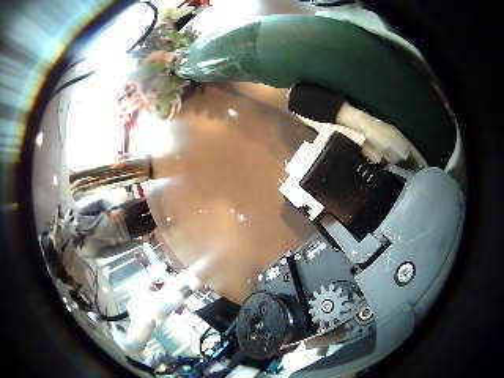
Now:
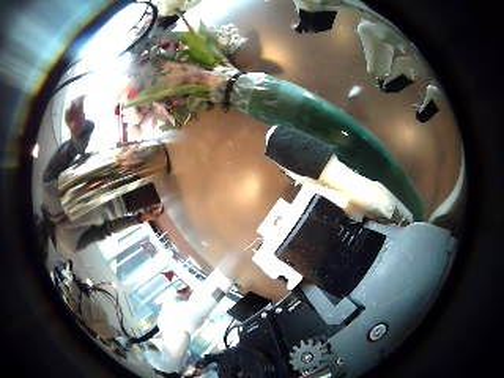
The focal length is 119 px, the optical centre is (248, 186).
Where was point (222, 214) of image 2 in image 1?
[179, 210]
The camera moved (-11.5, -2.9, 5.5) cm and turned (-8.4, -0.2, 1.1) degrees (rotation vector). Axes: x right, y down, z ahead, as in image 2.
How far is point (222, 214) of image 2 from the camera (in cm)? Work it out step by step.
Match in image 1: (179, 210)
Lens distortion: too large to triangulate
Depth by eye ≈ 20.3 cm
